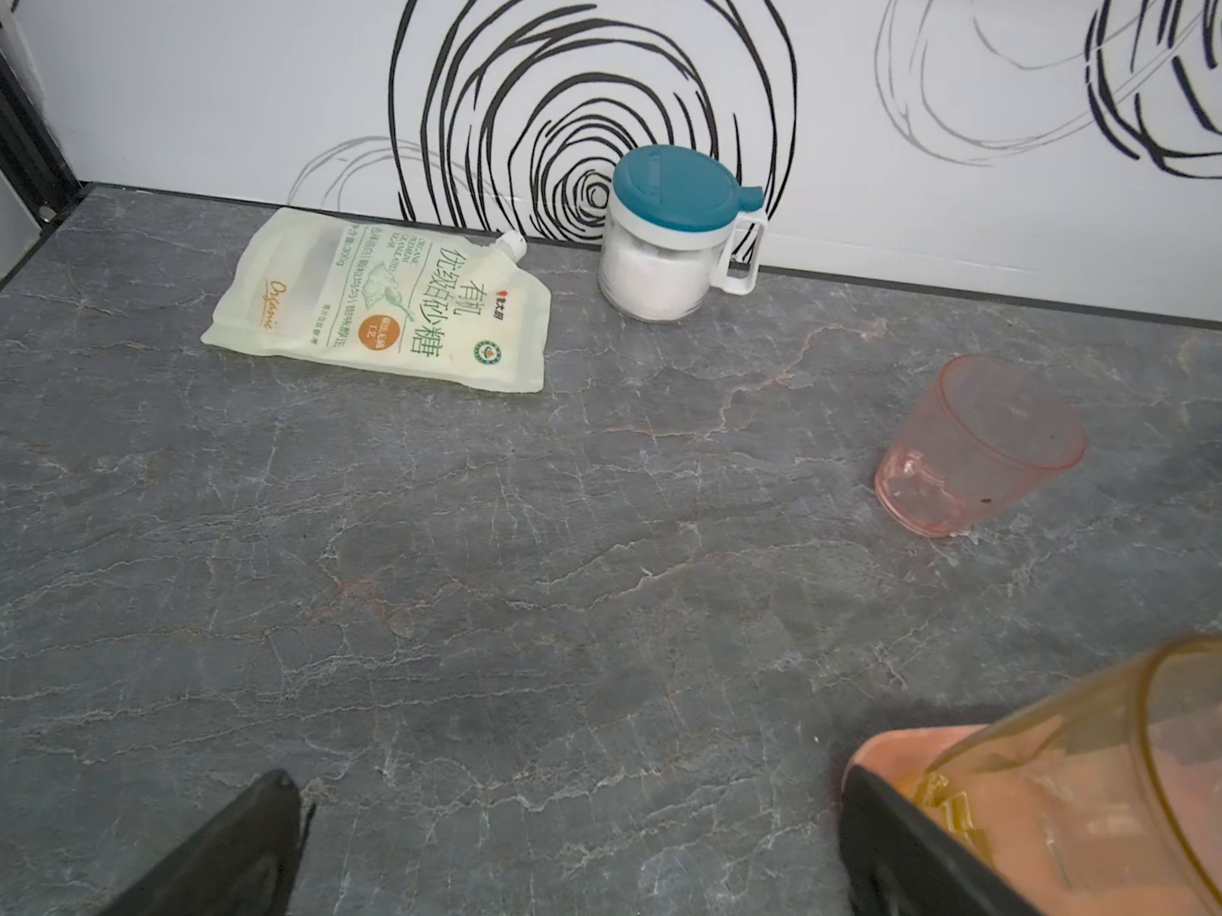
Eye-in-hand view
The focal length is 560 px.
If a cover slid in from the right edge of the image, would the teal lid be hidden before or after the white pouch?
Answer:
before
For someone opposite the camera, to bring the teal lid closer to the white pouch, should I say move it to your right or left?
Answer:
right
